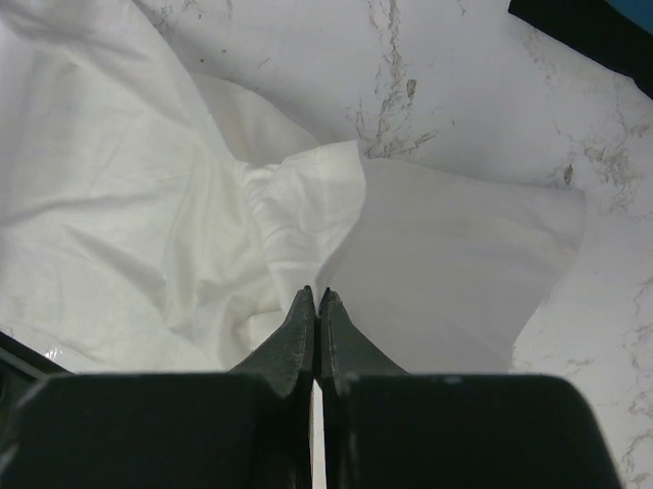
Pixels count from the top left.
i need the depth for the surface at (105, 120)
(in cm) 38.6 centimeters.
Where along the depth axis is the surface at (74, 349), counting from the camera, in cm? 43.4 centimeters.
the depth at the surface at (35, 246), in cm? 43.3 centimeters.
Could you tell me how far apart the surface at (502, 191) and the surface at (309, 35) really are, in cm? 19.4 centimeters.
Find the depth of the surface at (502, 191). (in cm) 28.7 centimeters.
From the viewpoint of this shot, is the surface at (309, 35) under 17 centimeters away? No.
